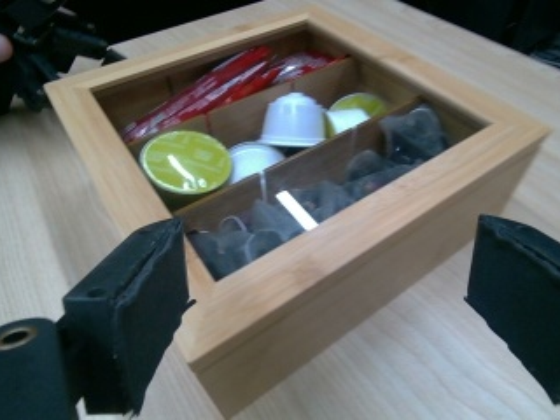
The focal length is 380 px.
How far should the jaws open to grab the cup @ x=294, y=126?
4.0 centimeters
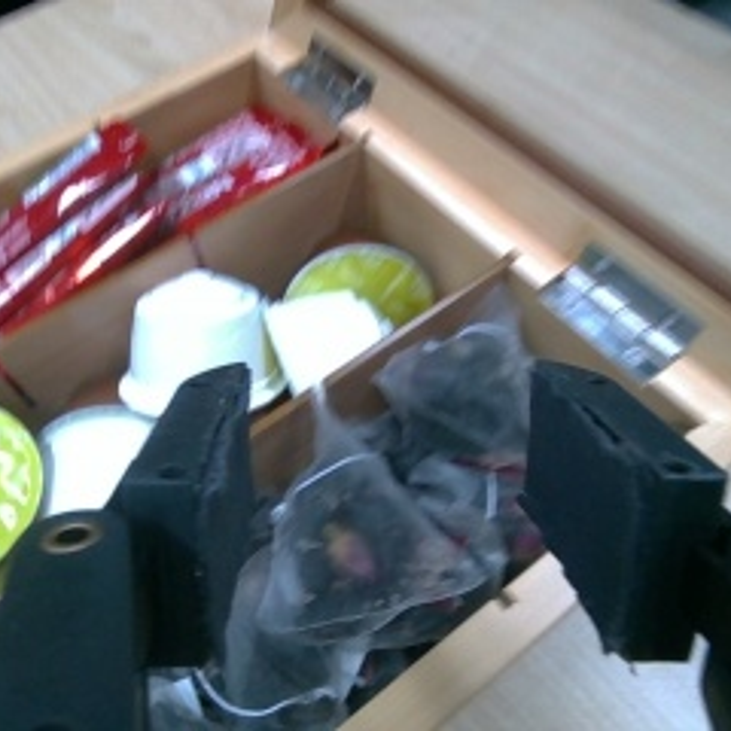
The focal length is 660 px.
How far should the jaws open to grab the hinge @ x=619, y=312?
2.1 centimeters
